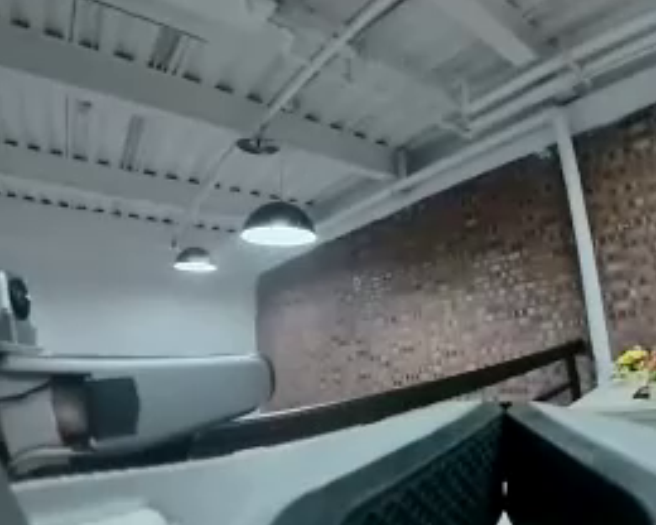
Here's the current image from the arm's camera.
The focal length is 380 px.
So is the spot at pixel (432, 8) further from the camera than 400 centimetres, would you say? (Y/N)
N
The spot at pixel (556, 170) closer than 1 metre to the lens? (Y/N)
N
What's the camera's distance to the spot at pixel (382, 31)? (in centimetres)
Around 214.5 centimetres
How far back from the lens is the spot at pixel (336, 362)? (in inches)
Around 176.0 inches
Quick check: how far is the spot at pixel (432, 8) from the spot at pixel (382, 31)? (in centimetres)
Around 36.1 centimetres
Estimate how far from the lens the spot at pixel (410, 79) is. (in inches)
Around 91.1 inches
